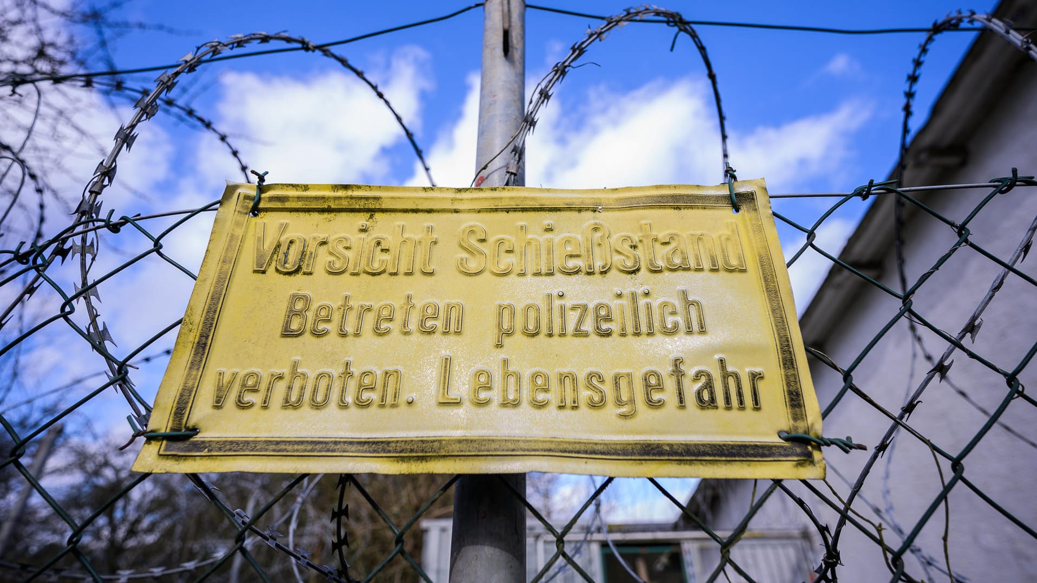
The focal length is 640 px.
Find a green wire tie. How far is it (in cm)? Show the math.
Location: (823, 441)
Edges: (778, 435), (867, 447)
Size in pixels = √((867 − 778)² + (447 − 435)²) = 90 px
Real size ≈ 5.3 cm
Depth = focal length × real size / size in pixels = 640 × 5.3 / 90 = 37.7 cm
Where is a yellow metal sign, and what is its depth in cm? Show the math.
Location: (491, 336)
Edges: (181, 336), (797, 336)
Size in pixels = 797 − 181 = 616 px
Real size ≈ 40.3 cm
Depth = focal length × real size / size in pixels = 640 × 40.3 / 616 = 41.9 cm
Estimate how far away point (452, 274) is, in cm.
44.8
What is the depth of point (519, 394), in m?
0.40
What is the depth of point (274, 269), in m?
0.46
